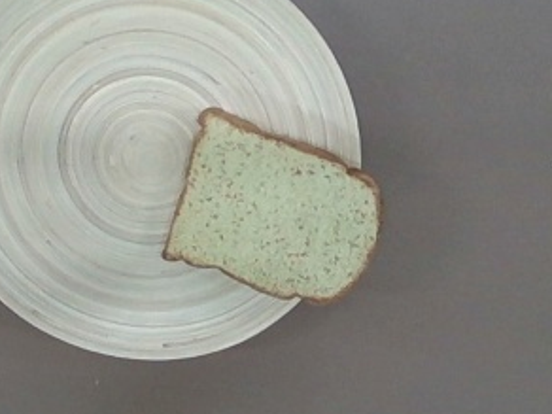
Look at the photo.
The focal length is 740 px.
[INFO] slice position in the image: (275, 208)
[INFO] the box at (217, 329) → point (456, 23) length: Can't see any box
